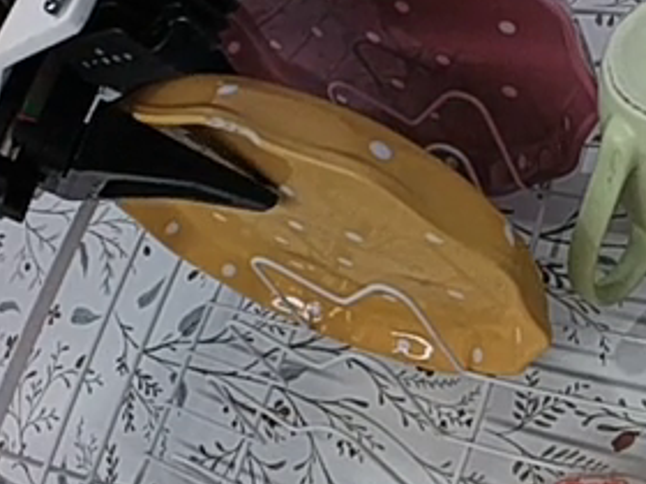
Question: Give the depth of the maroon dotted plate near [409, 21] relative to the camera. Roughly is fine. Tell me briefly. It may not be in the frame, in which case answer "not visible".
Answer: The distance from the camera to the maroon dotted plate near [409, 21] is 31cm.

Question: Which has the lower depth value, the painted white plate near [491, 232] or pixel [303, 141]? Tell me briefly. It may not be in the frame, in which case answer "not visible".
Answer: not visible

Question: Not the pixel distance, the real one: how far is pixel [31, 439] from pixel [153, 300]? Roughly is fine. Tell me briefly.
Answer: The estimated distance from pixel [153, 300] to pixel [31, 439] is 13cm.

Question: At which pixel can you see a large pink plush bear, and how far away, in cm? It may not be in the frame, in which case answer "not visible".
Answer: not visible

